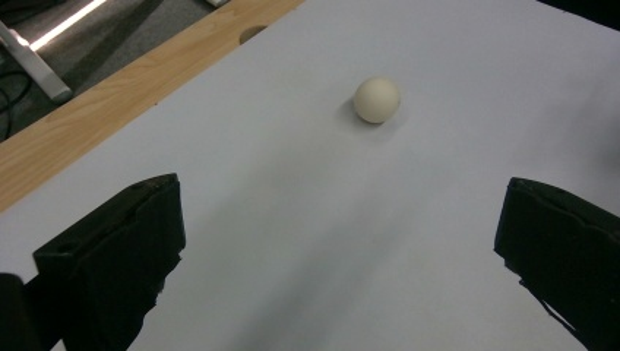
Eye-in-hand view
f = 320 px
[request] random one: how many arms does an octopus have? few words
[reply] Eight arms
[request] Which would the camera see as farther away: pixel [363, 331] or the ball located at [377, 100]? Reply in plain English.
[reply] The farther one is the ball located at [377, 100].
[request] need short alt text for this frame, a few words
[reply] Pale ball on a white surface
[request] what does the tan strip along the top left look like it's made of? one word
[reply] Wood
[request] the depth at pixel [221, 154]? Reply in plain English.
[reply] Approximately 28.1 cm.
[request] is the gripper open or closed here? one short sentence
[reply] The gripper is open.
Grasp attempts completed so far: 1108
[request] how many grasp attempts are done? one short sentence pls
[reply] 1108 grasp attempts have been completed so far.
